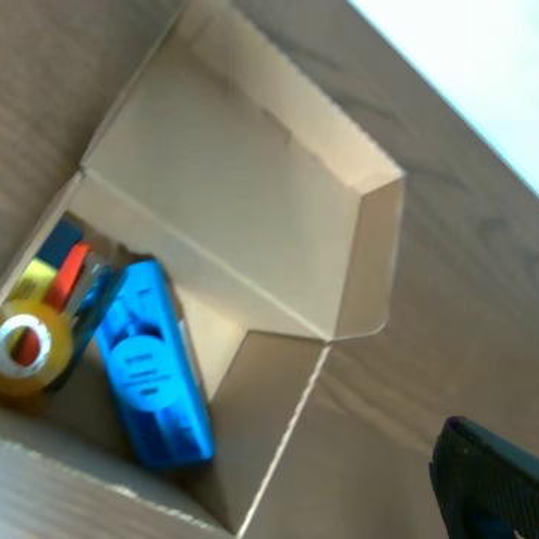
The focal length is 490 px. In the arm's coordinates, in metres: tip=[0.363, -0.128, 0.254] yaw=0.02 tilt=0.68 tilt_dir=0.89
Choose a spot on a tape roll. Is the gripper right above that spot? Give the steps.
Tape roll: at (15, 376)
Spot straight below the gripper: (30, 338)
Offset right in the picture ≈ -0.007 m
Offset up in the picture ≈ -0.023 m
Picture right, in the arm's axes = (cos(yaw), sin(yaw)) = (cos(0.02), sin(0.02)) = (1.000, 0.020)
Picture up, in the arm's axes = (-sin(yaw), cos(yaw)) = (-0.020, 1.000)
Move = offset right × picture right + offset up × picture up = -0.007 × (1.000, 0.020) + (-0.023) × (-0.020, 1.000) = (-0.007, -0.023) m
New position = tip + move = (0.363, -0.128) + (-0.007, -0.023) = (0.356, -0.151) m
Distance to move = √((-0.007)² + (-0.023)²) = 0.024 m
Lined up (within 0.02 m)? 0.024 ≥ 0.02, so no
